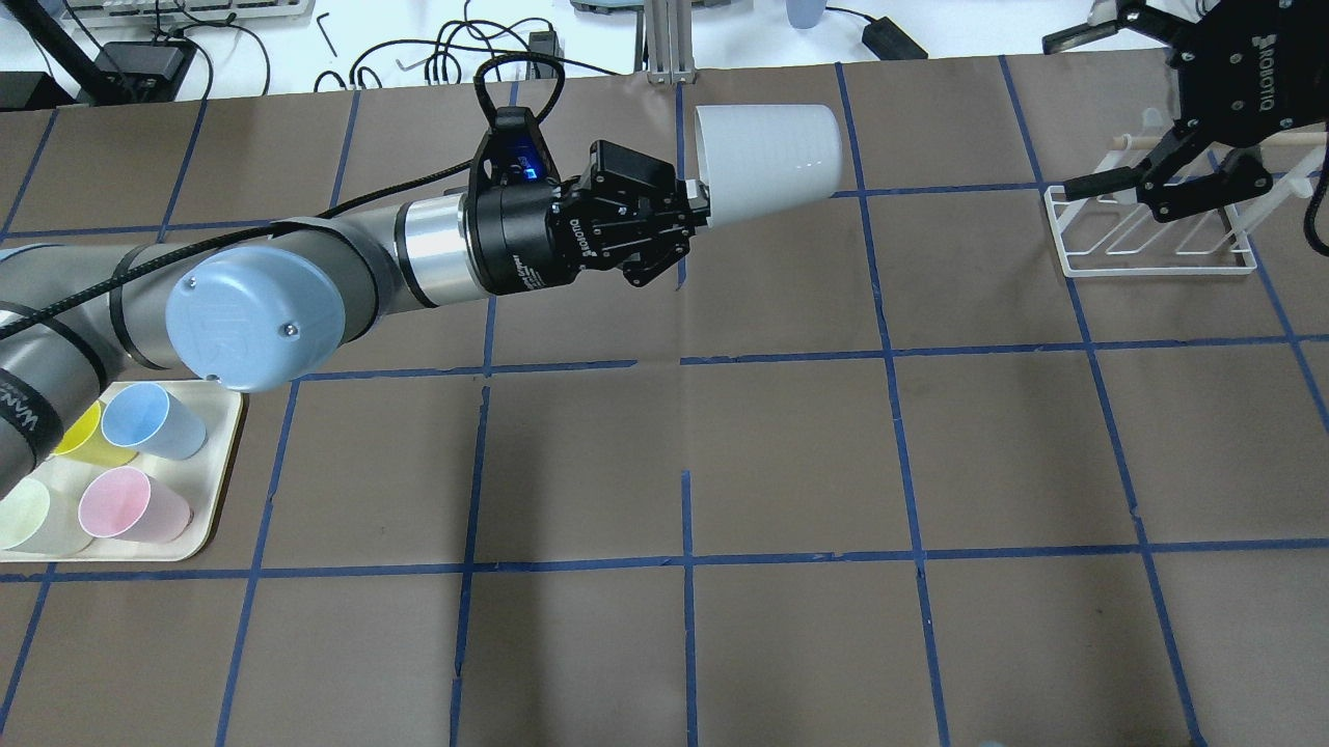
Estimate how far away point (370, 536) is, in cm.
81.1
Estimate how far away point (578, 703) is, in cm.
73.4
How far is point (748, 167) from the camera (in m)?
0.432
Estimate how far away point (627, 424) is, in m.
0.856
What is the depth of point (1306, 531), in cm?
76.8
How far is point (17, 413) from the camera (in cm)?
35.9
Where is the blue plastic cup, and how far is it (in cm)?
(145, 417), 85.0 cm
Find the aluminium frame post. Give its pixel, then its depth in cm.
(670, 40), 99.7 cm
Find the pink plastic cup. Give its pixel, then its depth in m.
(119, 502), 0.805 m
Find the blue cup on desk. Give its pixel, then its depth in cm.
(803, 14), 117.9 cm
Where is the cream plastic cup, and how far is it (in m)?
(56, 528), 0.778 m
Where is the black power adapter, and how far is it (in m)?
(886, 38), 1.155 m
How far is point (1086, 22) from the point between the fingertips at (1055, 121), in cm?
5.8
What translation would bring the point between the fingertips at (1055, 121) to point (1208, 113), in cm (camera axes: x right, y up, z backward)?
6.5, -0.9, 3.8
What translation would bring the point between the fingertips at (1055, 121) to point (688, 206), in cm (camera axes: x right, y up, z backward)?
-22.5, -4.3, -4.0
